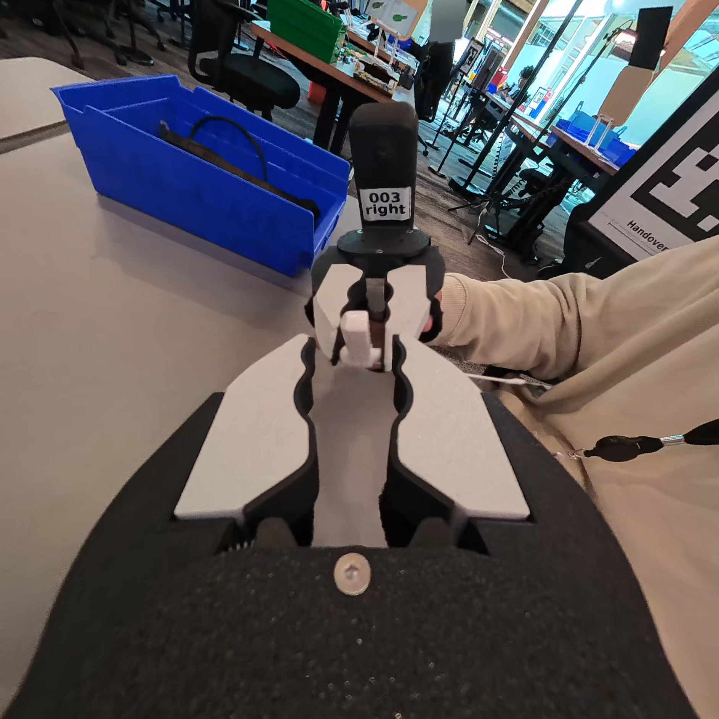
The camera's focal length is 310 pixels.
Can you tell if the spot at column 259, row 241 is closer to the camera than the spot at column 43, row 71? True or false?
True.
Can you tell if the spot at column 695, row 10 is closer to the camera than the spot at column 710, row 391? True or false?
False.
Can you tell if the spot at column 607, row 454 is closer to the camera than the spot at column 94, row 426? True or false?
False.
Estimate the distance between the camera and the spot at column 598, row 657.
4.1 cm.
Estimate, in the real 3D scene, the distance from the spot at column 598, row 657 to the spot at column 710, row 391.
36.5 cm.
